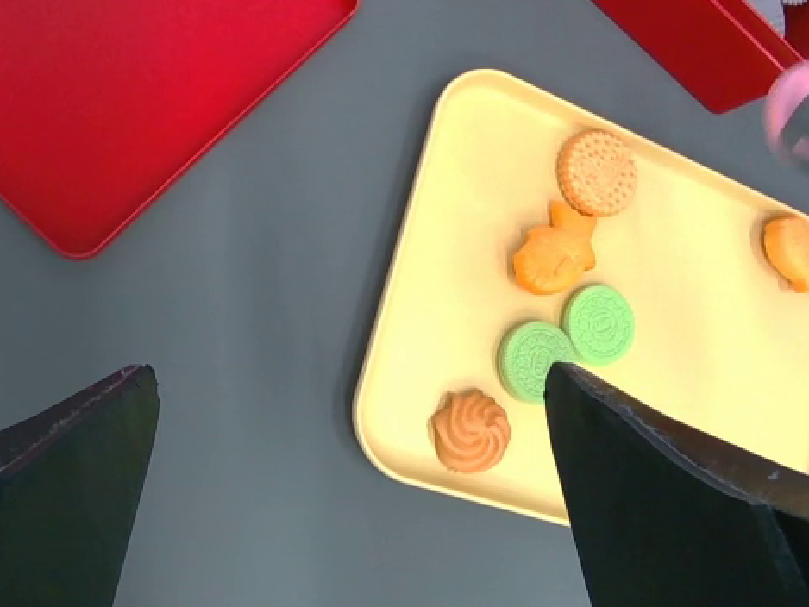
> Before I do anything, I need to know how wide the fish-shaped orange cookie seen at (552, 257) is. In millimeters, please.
About 39 mm
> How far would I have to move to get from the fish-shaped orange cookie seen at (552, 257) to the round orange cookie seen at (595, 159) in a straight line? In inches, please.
About 3 in
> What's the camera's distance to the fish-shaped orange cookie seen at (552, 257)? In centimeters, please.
About 35 cm
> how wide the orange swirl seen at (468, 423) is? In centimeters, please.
About 4 cm
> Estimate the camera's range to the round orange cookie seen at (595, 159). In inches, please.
About 15 in
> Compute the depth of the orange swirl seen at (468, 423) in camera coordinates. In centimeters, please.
About 34 cm
